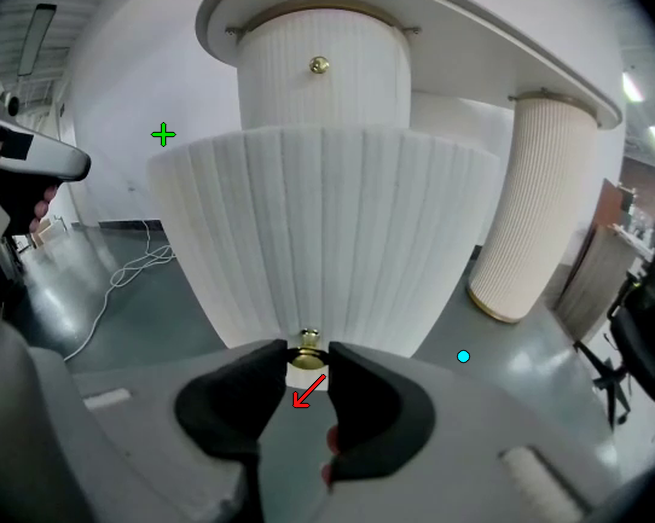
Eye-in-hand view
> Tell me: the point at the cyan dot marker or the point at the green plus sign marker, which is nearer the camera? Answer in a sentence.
Between the point at the cyan dot marker and the point at the green plus sign marker, the one more in the foreground is the point at the cyan dot marker.
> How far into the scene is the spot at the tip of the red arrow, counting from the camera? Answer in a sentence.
The spot at the tip of the red arrow is at a depth of 39.3 cm.
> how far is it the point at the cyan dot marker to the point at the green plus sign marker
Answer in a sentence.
In the real scene, the point at the cyan dot marker and the point at the green plus sign marker are separated by 178.3 cm, point to point.
